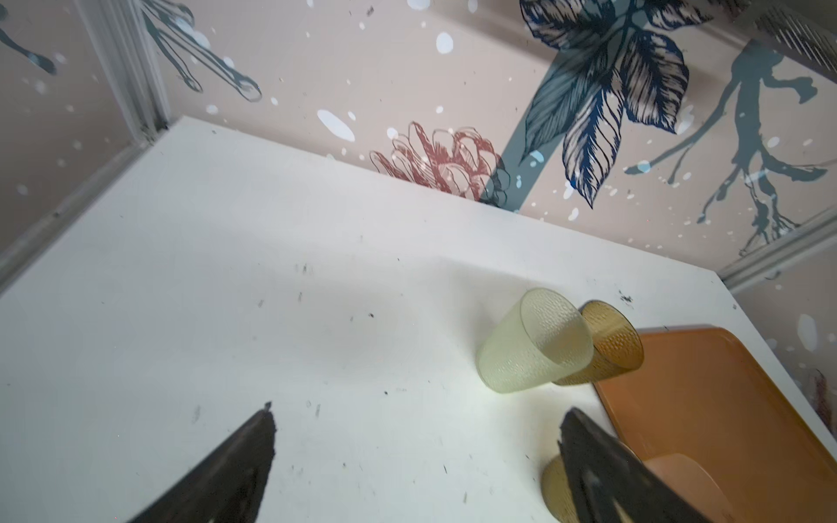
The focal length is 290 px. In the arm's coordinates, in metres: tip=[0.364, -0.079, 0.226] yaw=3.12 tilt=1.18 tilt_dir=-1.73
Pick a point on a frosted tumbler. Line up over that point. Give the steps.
Frosted tumbler: at (512, 360)
Spot straight below the gripper: (330, 483)
Offset right in the image ≈ 0.148 m
Offset up in the image ≈ 0.087 m
Image right, in the arm's axes = (cos(yaw), sin(yaw)) = (cos(3.12), sin(3.12)) = (-1.000, 0.022)
Image up, in the arm's axes = (-sin(yaw), cos(yaw)) = (-0.022, -1.000)
Move = offset right · image right + offset up · image up = 0.148 · (-1.000, 0.022) + 0.087 · (-0.022, -1.000) = (-0.150, -0.084) m
New position = tip + move = (0.364, -0.079) + (-0.150, -0.084) = (0.214, -0.163) m
Length of the move = √((-0.150)² + (-0.084)²) = 0.172 m
Lined up before moving (within 0.02 m)? 0.172 ≥ 0.02, so no
